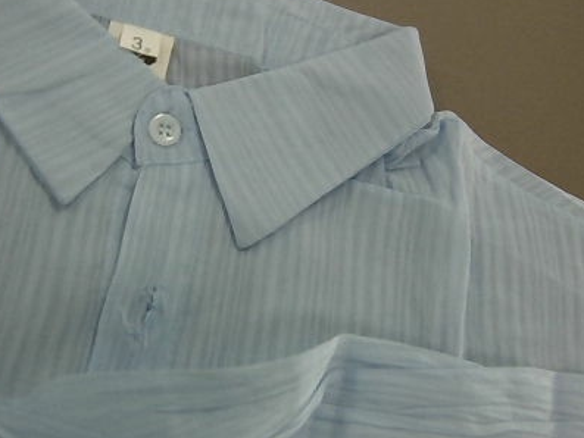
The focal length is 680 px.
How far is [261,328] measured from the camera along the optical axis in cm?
23.8

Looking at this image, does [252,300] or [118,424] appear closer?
[118,424]

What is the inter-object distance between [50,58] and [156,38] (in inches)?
1.64

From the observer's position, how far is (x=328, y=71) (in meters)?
0.276

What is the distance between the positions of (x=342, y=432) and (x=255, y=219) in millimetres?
79

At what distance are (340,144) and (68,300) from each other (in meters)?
0.117

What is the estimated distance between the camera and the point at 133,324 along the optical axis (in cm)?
22.2

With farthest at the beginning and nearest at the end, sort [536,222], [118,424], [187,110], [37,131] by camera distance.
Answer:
[536,222] > [187,110] > [37,131] > [118,424]

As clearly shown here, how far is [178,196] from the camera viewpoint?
9.55 inches

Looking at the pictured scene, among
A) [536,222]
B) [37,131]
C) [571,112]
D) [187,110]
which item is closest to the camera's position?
[37,131]

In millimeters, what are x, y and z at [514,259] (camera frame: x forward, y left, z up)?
(278, -88, -16)

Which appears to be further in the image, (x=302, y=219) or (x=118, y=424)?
(x=302, y=219)

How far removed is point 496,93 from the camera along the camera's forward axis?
30.8cm

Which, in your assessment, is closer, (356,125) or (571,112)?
(356,125)

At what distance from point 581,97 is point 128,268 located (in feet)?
0.734

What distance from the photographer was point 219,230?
9.62 inches

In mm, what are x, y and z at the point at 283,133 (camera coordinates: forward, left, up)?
(263, 3, 33)

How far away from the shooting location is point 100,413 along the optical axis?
0.638 feet

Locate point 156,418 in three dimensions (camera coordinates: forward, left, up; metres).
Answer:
(0.195, 0.039, -0.057)

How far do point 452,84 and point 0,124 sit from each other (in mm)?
188

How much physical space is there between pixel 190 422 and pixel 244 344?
0.043m

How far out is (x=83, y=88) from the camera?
0.800 ft

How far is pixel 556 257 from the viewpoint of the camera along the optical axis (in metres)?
0.283
